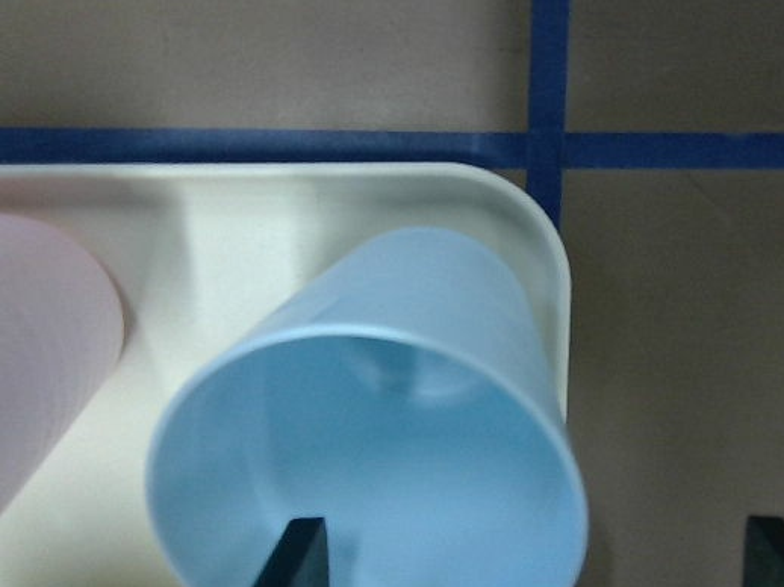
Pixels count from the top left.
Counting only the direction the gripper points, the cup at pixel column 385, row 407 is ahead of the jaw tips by 3.5 cm.
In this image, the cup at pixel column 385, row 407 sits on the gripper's left.
